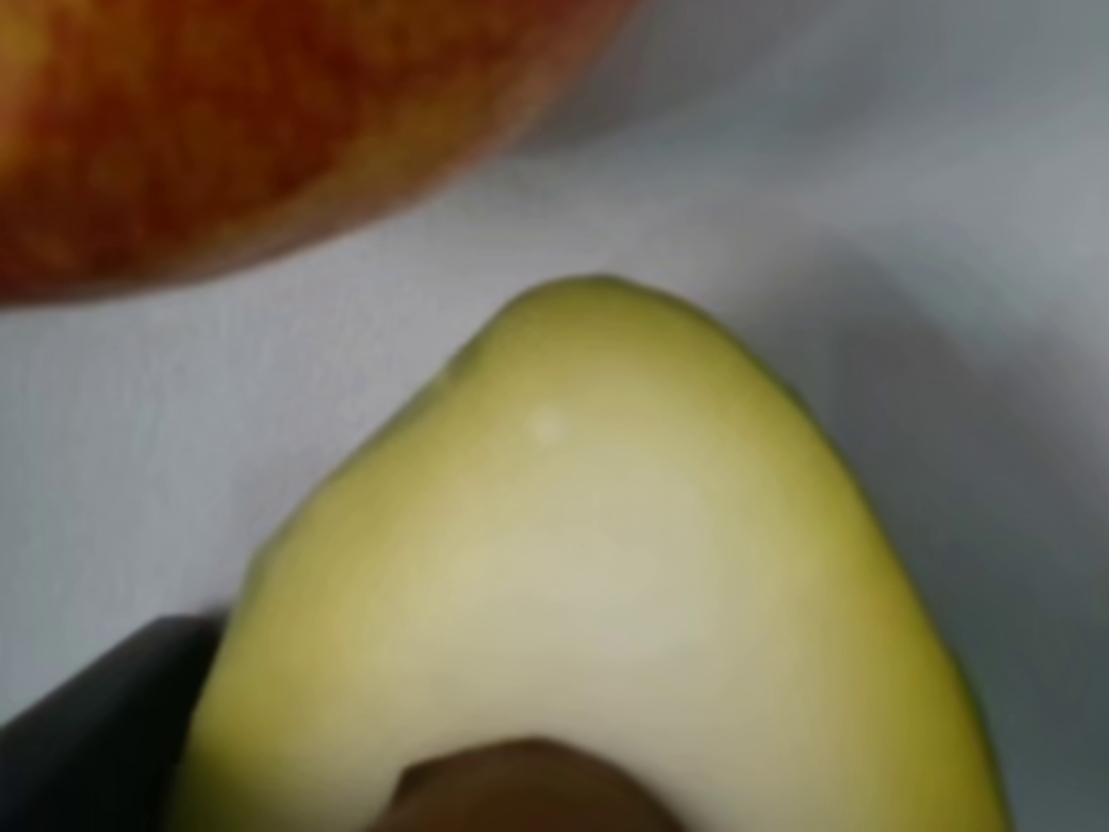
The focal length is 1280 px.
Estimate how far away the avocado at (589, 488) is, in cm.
9.2
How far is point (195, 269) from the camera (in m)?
0.060
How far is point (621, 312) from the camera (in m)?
0.093
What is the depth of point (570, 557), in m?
0.092
